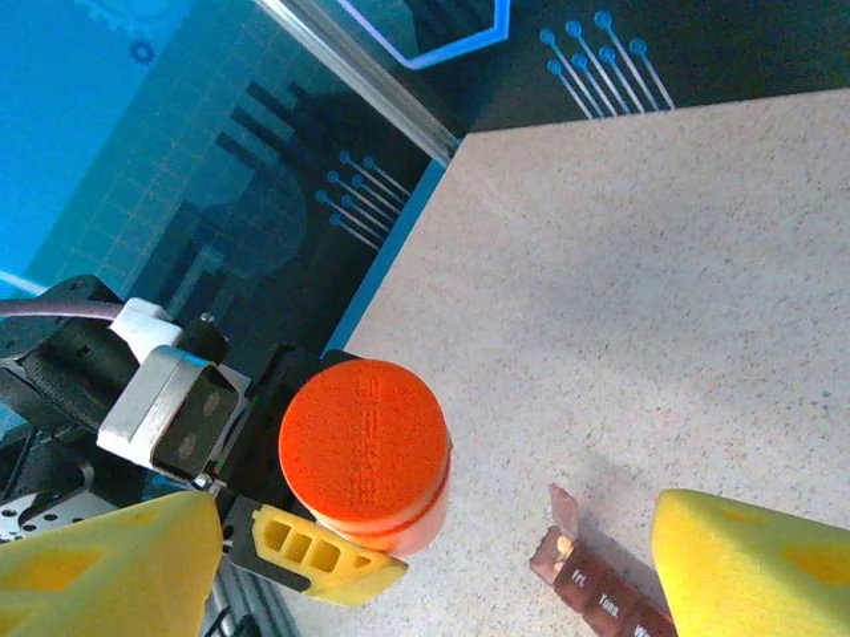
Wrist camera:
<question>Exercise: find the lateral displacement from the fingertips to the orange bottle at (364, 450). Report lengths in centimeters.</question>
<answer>Left 2.0 cm.</answer>
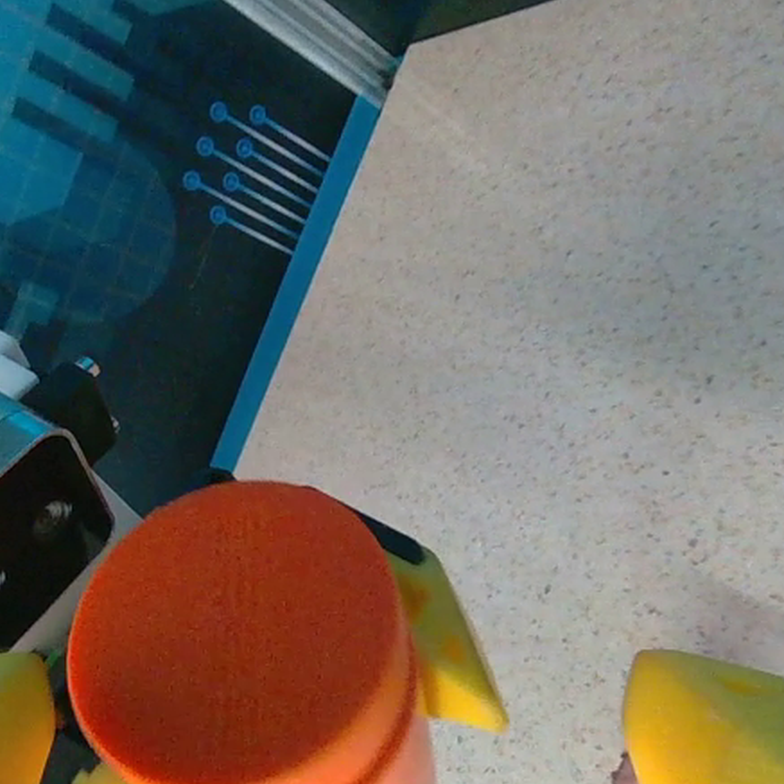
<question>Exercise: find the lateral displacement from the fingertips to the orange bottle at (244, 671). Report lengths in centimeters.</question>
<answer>Left 1.1 cm.</answer>
